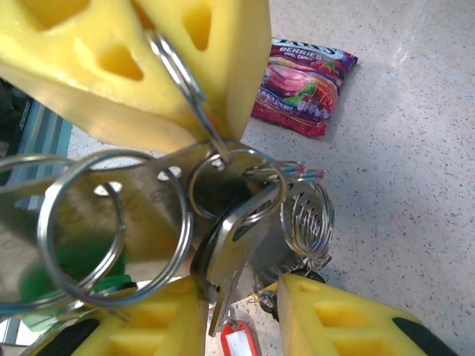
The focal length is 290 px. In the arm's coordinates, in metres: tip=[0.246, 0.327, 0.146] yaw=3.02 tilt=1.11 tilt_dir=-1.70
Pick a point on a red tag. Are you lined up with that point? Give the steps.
Red tag: pixel (234, 343)
Spot straight below the gripper: (237, 347)
Error right in the picture ≈ -0.002 m
Error up in the picture ≈ 0.003 m
Picture right, in the arm's axes = (cos(yaw), sin(yaw)) = (cos(3.02), sin(3.02)) = (-0.993, 0.121)
Picture up, in the arm's axes = (-sin(yaw), cos(yaw)) = (-0.121, -0.993)
Move = error right · picture right + error up · picture up = -0.002 · (-0.993, 0.121) + 0.003 · (-0.121, -0.993) = (0.002, -0.003) m
New position = tip + move = (0.246, 0.327) + (0.002, -0.003) = (0.248, 0.324) m
Length of the move = √(0.002² + (-0.003)²) = 0.004 m
Lined up (within 0.02 m)? 0.004 < 0.02, so yes
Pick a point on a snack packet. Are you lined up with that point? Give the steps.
Snack packet: pixel (304, 85)
Spot straight below the gripper: (237, 347)
Error right in the picture ≈ 0.074 m
Error up in the picture ≈ 0.253 m
Picture right, in the arm's axes = (cos(yaw), sin(yaw)) = (cos(3.02), sin(3.02)) = (-0.993, 0.121)
Picture up, in the arm's axes = (-sin(yaw), cos(yaw)) = (-0.121, -0.993)
Move = error right · picture right + error up · picture up = 0.074 · (-0.993, 0.121) + 0.253 · (-0.121, -0.993) = (-0.104, -0.242) m
New position = tip + move = (0.246, 0.327) + (-0.104, -0.242) = (0.142, 0.085) m
Length of the move = √((-0.104)² + (-0.242)²) = 0.263 m
Lined up (within 0.02 m)? 0.263 ≥ 0.02, so no
